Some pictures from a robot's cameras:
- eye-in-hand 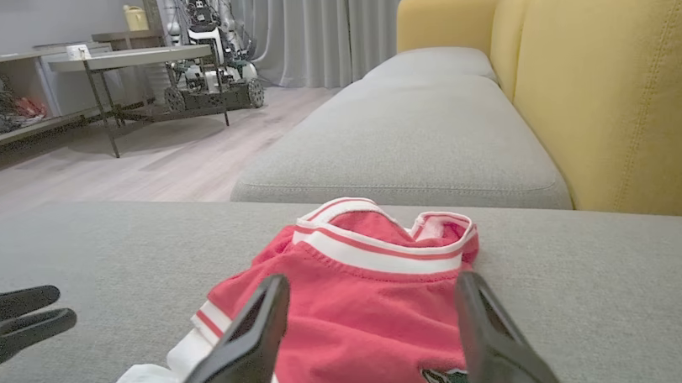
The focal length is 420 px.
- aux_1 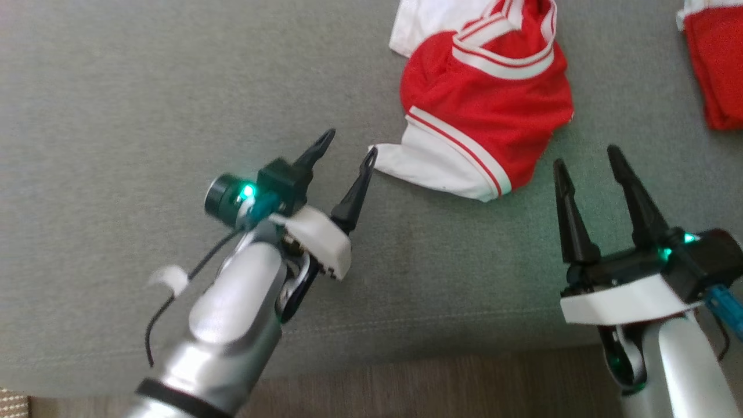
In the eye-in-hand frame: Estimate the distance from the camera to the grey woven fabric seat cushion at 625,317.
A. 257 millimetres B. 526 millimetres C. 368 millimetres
A

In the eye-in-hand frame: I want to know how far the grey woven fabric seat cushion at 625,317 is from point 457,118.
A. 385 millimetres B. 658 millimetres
B

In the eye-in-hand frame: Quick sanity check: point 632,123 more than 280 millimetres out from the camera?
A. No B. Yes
B

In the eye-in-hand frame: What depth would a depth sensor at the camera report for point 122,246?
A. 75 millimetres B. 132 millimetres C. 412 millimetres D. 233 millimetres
C

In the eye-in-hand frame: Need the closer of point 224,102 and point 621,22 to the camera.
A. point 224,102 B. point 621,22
B

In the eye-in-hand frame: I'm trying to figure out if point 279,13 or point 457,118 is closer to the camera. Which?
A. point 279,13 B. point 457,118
B

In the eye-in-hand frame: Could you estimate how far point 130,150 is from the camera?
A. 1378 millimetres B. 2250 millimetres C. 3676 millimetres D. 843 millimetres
B

